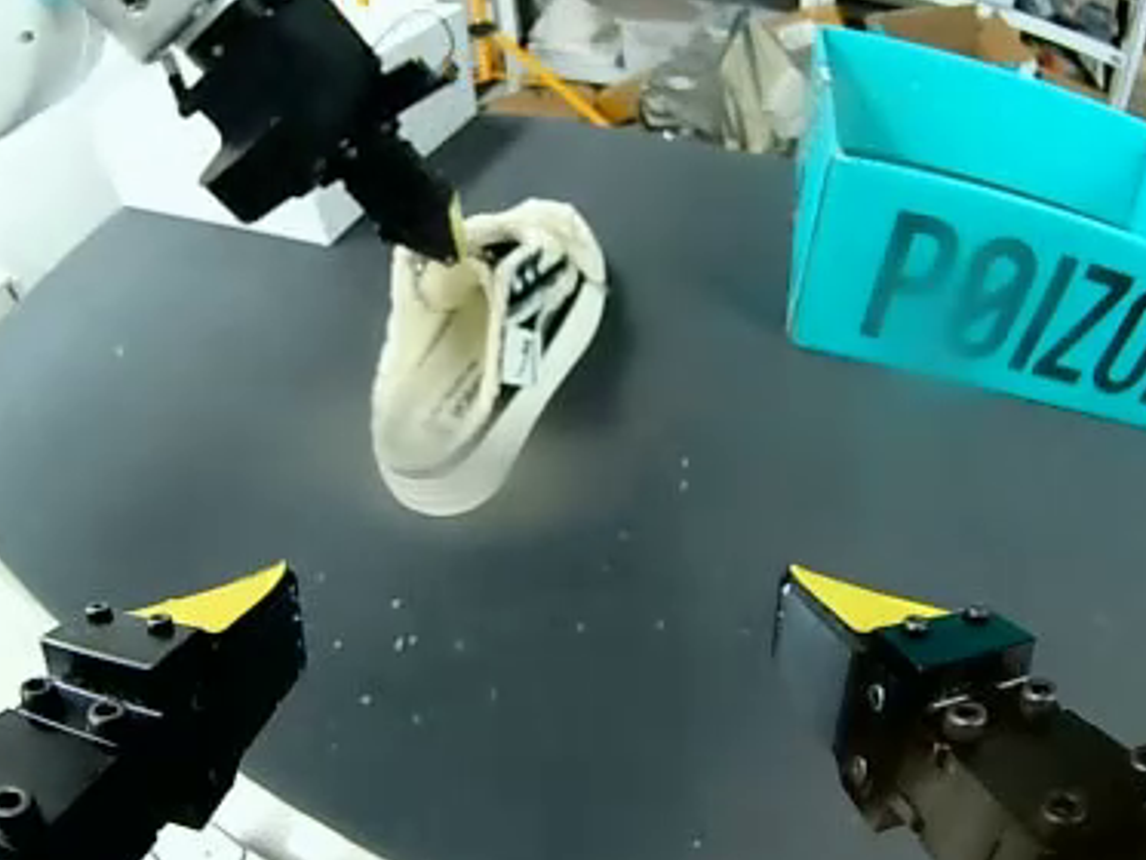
**Which of the white shoebox @ column 155, row 148 or the teal shoebox @ column 1009, row 238 would a right-to-left scan of the image pass over first?**
The teal shoebox

**Which direction, left or right from the camera's perspective, does the shoe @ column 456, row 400 travel if someone pushes it directly toward the white shoebox @ column 155, row 148?**
Left

**Suppose I flip the picture like a mirror. Where does the shoe land relative to the teal shoebox @ column 1009, row 238: right or left?**
Right

**Suppose a cable pulls the shoe and the white shoebox @ column 155, row 148 toward the lens at the same speed. Does the white shoebox @ column 155, row 148 arrive first?**
No

**First claim: the white shoebox @ column 155, row 148 is not nearer the camera than the shoe. Second claim: the shoe is not nearer the camera than the white shoebox @ column 155, row 148. Which is accurate, the first claim or the second claim?**
The first claim

